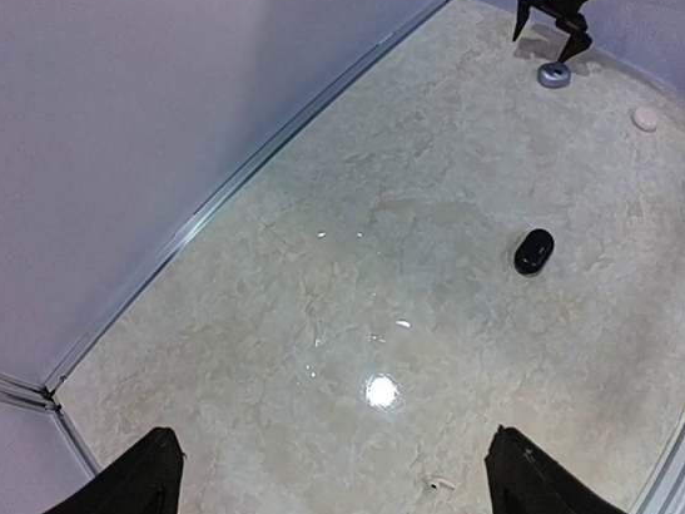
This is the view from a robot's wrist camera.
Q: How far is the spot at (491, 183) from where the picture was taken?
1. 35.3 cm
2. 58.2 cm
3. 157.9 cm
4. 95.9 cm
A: 2
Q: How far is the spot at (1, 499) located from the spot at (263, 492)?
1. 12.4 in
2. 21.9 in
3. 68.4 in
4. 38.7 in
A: 1
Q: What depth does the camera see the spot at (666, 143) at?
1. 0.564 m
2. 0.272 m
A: 1
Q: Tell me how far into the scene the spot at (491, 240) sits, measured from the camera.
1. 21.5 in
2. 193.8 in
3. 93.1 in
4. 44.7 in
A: 1
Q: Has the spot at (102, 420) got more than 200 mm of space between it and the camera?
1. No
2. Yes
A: 2
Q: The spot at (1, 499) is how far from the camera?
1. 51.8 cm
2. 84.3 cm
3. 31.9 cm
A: 3
